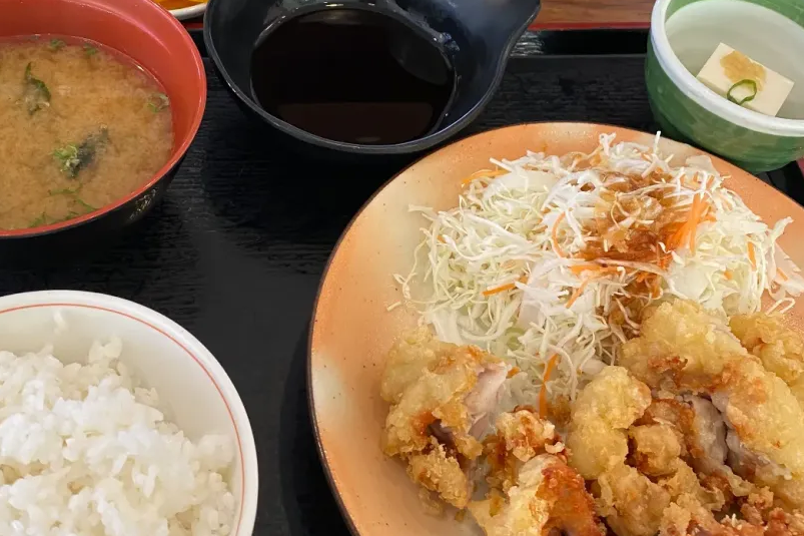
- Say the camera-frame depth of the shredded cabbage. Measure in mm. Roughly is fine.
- 461 mm
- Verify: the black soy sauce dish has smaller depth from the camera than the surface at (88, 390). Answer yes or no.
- no
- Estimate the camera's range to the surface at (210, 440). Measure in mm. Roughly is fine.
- 372 mm
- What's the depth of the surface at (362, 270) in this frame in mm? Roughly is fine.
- 429 mm
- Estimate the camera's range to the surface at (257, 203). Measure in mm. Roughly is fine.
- 472 mm
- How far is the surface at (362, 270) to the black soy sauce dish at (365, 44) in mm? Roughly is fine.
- 116 mm
